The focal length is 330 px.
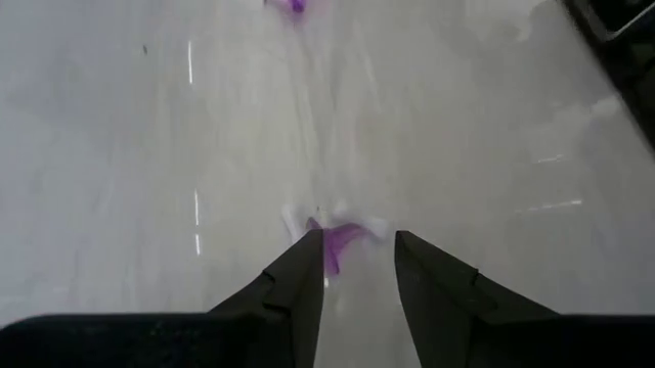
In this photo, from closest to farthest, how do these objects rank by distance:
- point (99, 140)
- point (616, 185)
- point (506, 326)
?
point (506, 326), point (99, 140), point (616, 185)

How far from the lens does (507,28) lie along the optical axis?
19.6 cm

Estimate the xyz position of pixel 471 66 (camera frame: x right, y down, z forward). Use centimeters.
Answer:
(7.7, -6.6, 18.1)

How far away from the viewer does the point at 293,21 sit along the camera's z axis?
177 millimetres

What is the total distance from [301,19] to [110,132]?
110 millimetres

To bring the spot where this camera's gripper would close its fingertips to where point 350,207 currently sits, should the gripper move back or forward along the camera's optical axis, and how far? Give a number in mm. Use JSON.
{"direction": "forward", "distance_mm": 33}

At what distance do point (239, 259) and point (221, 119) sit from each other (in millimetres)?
65

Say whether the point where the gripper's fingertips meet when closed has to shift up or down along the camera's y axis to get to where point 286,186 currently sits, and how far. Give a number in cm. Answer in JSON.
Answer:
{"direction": "up", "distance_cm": 1.9}

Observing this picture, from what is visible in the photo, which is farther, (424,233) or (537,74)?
(537,74)

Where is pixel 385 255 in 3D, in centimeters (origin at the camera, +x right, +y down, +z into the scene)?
(2.3, 2.8, 13.7)

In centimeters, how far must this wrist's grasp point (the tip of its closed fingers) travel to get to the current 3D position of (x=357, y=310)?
3.4

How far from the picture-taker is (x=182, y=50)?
16.2cm

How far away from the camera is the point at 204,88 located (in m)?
0.156

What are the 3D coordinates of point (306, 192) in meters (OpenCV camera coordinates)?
(-0.010, 0.002, 0.143)

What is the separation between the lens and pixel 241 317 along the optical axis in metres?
0.035

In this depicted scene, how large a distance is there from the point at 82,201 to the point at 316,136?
3.93 inches

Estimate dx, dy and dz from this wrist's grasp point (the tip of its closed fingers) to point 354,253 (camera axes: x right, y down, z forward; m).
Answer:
(0.000, 0.008, 0.026)

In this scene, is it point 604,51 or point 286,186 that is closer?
point 286,186

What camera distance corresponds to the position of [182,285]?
0.407 ft

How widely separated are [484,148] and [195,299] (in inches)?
5.72

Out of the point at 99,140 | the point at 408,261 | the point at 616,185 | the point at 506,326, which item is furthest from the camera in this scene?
the point at 616,185

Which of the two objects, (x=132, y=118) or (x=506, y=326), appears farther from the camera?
(x=132, y=118)

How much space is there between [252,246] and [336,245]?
0.034 m

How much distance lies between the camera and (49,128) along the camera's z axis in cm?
14.0

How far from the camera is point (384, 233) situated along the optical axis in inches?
5.53

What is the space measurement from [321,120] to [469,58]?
9.4 centimetres

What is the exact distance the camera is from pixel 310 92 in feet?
0.532
